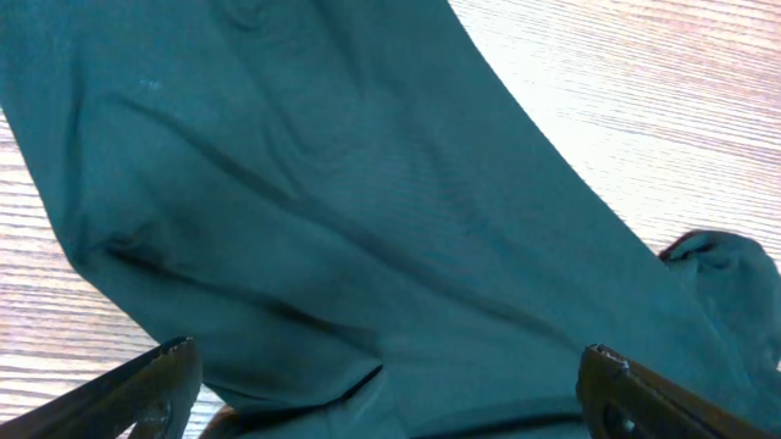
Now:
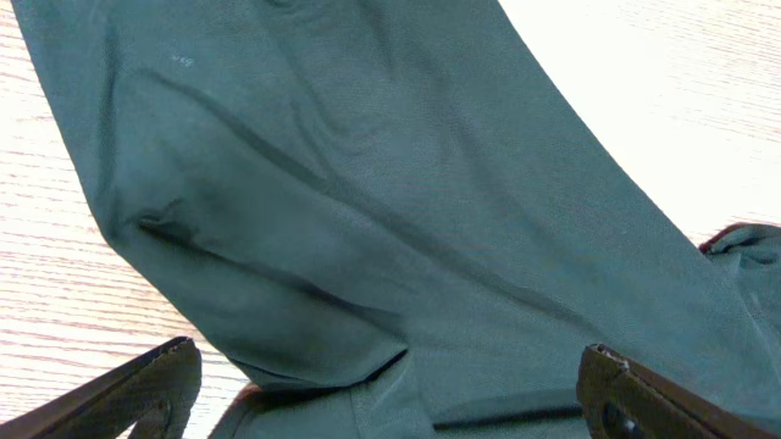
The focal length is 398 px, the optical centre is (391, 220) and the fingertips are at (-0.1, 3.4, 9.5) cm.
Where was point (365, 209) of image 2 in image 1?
[338, 228]
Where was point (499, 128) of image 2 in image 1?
[465, 145]
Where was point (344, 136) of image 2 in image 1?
[314, 155]
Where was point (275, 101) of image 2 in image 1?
[245, 123]
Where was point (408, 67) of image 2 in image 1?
[376, 88]
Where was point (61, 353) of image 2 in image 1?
[25, 384]
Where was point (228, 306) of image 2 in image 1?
[201, 329]
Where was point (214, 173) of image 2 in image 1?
[185, 197]
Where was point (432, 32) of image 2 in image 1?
[398, 53]
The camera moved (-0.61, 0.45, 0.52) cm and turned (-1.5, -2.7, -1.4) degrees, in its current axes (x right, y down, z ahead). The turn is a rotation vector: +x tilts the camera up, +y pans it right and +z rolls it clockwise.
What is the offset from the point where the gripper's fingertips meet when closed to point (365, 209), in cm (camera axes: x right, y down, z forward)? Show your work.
In image 1: (338, 228)
Lens distortion: small
With the camera's turn undone = (338, 228) rotated by (1.5, 2.7, 1.4) degrees = (357, 217)
Disparity in x = 357 - 365 = -8 px, too small to triangulate
Depth ~ 25.8 cm
Right of the camera = (x - centre x) * depth / focal length = (365 - 391) * 25.8 / 398 = -1.7 cm
Down from the camera = (y - centre y) * depth / focal length = (209 - 220) * 25.8 / 398 = -0.7 cm
Offset = (right, down, depth) - fingertips = (-1.7, -0.7, 25.8) - (-0.1, 3.4, 9.5) = (-1.6, -4.1, 16.3) cm
Would closing now pinch that exact spot? no
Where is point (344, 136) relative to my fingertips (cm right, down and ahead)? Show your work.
In image 1: (314, 155)
Lens distortion: small
With the camera's turn undone = (314, 155) rotated by (1.5, 2.7, 1.4) degrees = (335, 143)
Disparity in x = 335 - 344 = -9 px, too small to triangulate
Depth ~ 25.5 cm
Right of the camera = (x - centre x) * depth / focal length = (344 - 391) * 25.5 / 398 = -3.0 cm
Down from the camera = (y - centre y) * depth / focal length = (136 - 220) * 25.5 / 398 = -5.4 cm
Offset = (right, down, depth) - fingertips = (-3.0, -5.4, 25.5) - (-0.1, 3.4, 9.5) = (-2.9, -8.8, 16.0) cm
Would closing now pinch that exact spot? no
